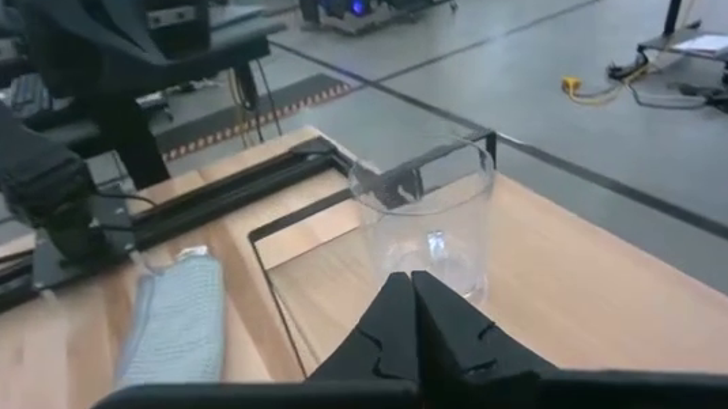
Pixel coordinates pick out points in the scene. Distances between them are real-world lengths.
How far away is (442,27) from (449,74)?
1.20 m

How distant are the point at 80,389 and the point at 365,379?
0.49m

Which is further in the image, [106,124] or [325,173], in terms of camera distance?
[106,124]

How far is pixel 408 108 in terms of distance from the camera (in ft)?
9.93

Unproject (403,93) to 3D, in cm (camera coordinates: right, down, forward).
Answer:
(28.6, -81.2, 325.1)

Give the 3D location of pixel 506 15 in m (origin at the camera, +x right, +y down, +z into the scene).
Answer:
(1.354, -1.794, 4.231)

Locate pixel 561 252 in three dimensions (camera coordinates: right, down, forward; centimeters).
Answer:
(12.3, 3.0, 27.6)

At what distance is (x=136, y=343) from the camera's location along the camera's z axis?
0.43 metres

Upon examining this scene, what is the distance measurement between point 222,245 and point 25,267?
262 millimetres

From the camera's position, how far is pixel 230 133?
3051 mm

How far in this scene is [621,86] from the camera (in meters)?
2.79

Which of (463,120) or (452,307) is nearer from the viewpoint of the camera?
(452,307)

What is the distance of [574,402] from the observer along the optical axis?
0.04 metres

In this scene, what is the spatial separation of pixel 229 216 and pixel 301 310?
1.311 ft

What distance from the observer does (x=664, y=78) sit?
9.108 ft

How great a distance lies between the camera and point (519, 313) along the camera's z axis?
0.24m

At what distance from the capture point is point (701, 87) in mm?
2523

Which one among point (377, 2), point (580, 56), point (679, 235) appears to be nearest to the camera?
point (679, 235)

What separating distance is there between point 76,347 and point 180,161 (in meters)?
2.56

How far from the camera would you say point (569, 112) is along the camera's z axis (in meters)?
2.62

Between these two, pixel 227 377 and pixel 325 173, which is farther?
pixel 325 173

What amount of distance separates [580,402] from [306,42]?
505.0cm

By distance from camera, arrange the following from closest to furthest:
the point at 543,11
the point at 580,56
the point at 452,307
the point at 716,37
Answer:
the point at 452,307 < the point at 716,37 < the point at 580,56 < the point at 543,11
